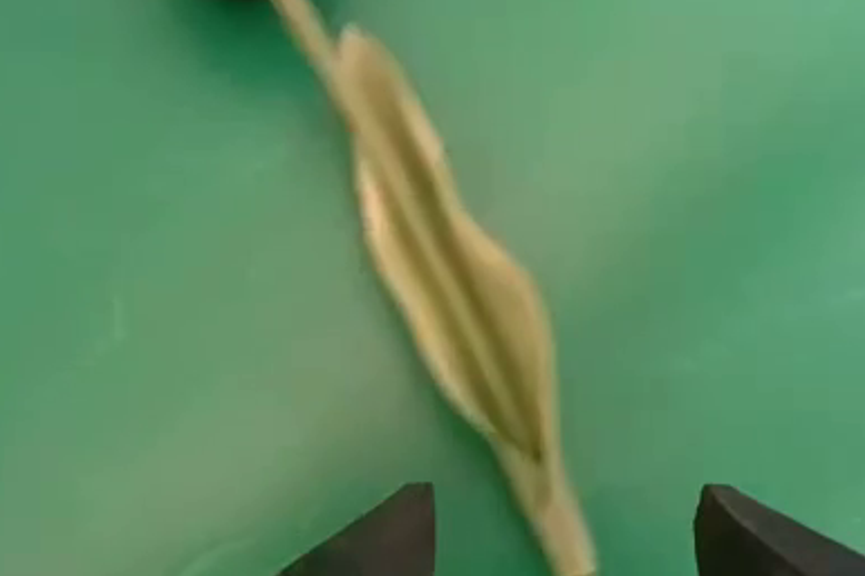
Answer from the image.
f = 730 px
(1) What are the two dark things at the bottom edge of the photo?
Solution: They look like the tips of the gripper's fingers.
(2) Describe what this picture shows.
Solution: A slightly blurry, pale tan piece that looks like a dried leaf on a stalk lies across a green surface, with two dark gripper tips at the bottom edge.
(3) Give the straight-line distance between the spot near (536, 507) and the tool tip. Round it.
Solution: 3 cm
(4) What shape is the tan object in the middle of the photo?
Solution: Long and narrow, wider in the middle
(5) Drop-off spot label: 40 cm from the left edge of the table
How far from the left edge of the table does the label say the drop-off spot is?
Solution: The label says the drop-off spot is 40 cm from the left edge of the table.
